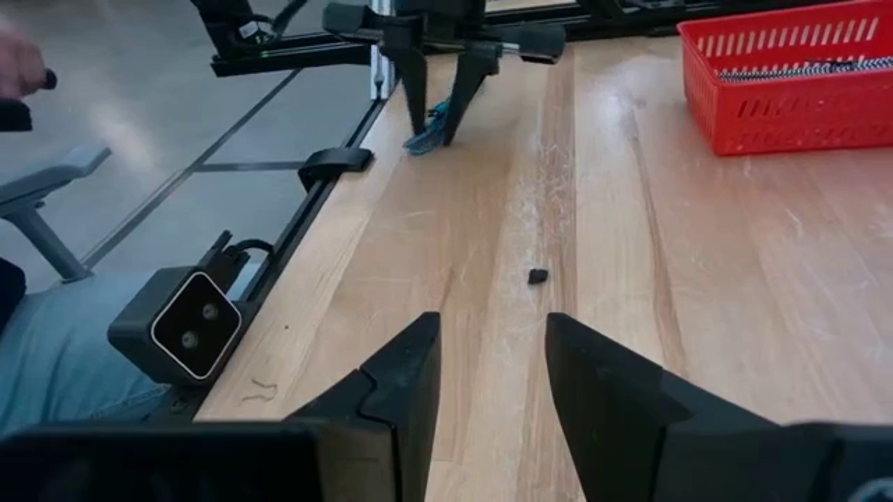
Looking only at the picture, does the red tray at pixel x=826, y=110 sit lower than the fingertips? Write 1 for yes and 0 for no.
0
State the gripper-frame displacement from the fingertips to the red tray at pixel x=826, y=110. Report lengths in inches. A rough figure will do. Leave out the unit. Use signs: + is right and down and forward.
(8, -2, 7)
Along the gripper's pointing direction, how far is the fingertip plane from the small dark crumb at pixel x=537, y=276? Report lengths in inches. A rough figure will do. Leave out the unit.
5
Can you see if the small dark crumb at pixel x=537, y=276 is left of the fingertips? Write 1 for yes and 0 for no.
0
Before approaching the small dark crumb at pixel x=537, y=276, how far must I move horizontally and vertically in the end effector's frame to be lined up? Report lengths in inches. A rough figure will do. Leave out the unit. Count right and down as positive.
(2, 2)
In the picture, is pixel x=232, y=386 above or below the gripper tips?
below
